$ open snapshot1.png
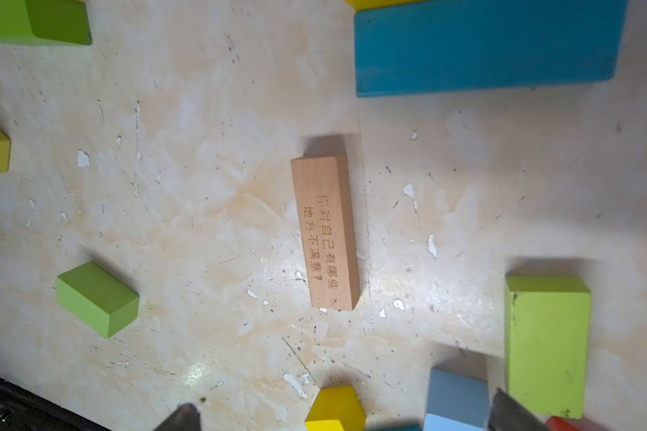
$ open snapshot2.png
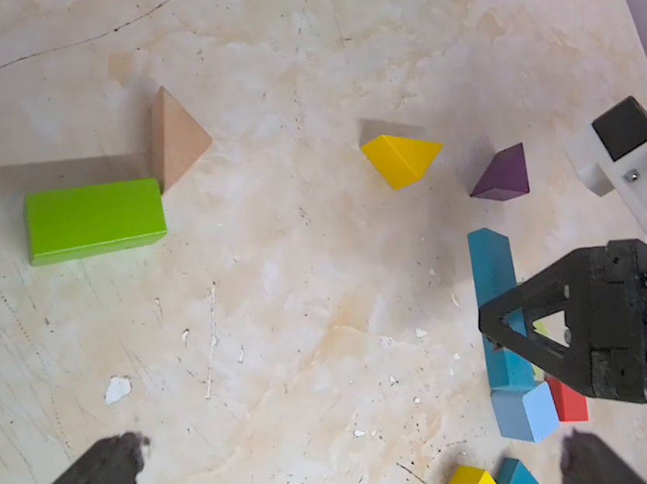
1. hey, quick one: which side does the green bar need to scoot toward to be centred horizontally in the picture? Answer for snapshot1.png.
left
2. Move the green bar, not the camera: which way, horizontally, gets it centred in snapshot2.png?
right
